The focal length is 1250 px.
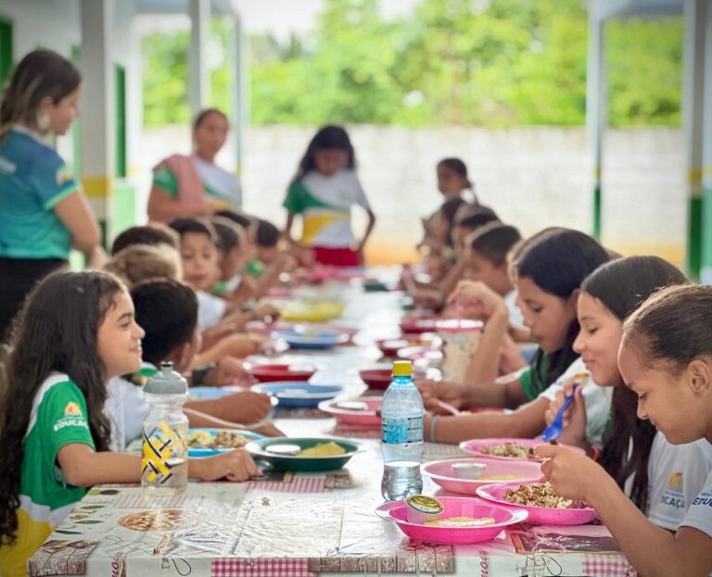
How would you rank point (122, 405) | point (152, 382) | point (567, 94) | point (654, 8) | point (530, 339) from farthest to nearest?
point (567, 94)
point (654, 8)
point (530, 339)
point (122, 405)
point (152, 382)

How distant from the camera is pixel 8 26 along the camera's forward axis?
318 inches

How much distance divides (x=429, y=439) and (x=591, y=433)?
0.34 m

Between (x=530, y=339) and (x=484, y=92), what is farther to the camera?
(x=484, y=92)

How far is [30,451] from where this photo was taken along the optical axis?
7.62ft

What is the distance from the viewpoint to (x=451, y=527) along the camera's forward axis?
174cm

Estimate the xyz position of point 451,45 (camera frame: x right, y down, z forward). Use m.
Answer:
(1.63, -4.16, 21.45)

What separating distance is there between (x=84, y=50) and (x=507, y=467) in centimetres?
656

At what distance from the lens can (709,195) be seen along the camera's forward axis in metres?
11.4

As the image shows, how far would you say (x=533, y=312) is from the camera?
2803mm

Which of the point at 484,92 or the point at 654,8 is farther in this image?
the point at 484,92

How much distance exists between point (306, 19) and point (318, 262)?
10698 millimetres

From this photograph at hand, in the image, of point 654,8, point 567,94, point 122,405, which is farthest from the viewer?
point 567,94

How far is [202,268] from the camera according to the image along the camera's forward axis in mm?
4648

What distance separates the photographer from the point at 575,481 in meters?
1.83

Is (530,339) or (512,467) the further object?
(530,339)

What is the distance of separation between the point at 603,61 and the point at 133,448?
1232cm

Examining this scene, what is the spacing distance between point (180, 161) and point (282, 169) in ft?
38.2

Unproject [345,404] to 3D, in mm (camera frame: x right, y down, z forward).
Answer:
(-24, 265, 2857)

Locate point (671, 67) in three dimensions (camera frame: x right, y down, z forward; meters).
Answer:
(5.46, -3.84, 21.66)

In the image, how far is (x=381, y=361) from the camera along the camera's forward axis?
3801mm

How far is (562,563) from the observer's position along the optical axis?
1714mm

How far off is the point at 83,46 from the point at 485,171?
10.2 metres
